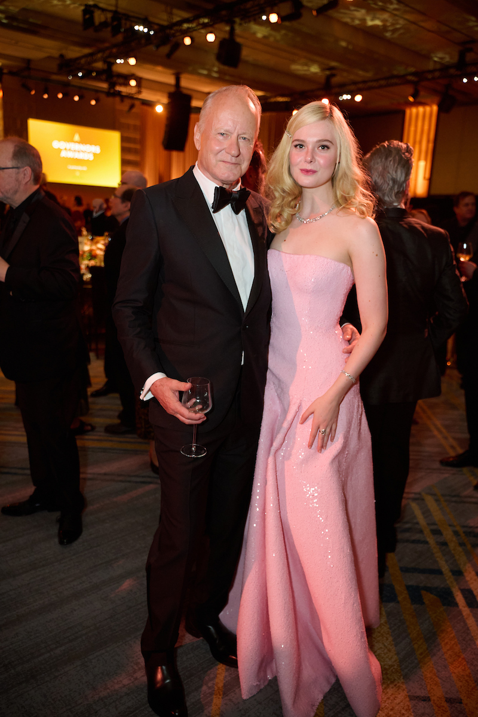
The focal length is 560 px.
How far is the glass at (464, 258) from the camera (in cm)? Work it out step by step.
Opposite edges: (464, 241), (464, 282)
Actual size ≈ 22.1 cm
Apparent size = 282 − 241 = 41 px
Distance = focal length × actual size / apparent size = 560 × 22.1 / 41 = 301.9 cm
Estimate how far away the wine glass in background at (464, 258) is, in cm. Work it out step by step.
Opposite edges: (464, 241), (464, 282)
Actual size ≈ 22.1 cm
Apparent size = 282 − 241 = 41 px
Distance = focal length × actual size / apparent size = 560 × 22.1 / 41 = 301.9 cm
